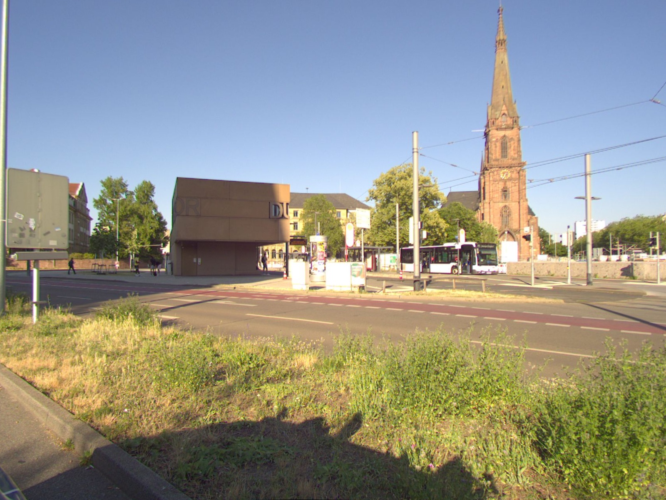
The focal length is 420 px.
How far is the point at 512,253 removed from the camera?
175ft

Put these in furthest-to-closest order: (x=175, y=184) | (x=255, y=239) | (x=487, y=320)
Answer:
(x=255, y=239) → (x=175, y=184) → (x=487, y=320)

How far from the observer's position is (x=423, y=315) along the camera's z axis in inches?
445

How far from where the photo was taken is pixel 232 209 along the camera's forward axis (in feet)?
107

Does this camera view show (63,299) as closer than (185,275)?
Yes

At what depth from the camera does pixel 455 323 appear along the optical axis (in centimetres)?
991

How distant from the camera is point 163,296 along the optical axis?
17240mm

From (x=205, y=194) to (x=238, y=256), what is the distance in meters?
6.97

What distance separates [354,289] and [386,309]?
5867 millimetres

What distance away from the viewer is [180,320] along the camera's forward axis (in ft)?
35.2

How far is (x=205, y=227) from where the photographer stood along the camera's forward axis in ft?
104

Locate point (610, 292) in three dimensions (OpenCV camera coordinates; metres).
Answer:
(13.03, 1.95, 20.54)

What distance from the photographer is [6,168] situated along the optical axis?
8.09m

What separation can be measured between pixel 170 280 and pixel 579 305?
87.1 feet

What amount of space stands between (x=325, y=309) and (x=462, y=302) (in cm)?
498

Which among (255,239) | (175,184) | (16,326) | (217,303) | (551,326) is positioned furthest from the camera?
(255,239)

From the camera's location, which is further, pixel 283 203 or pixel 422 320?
pixel 283 203

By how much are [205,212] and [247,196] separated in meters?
3.56

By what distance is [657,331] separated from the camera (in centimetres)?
916

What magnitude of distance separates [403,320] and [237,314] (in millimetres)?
4637

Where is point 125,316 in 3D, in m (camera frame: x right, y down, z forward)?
(-4.48, 1.38, 8.71)

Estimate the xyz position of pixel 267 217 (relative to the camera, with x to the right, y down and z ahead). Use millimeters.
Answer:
(-5406, -2605, 33787)

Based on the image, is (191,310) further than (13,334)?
Yes
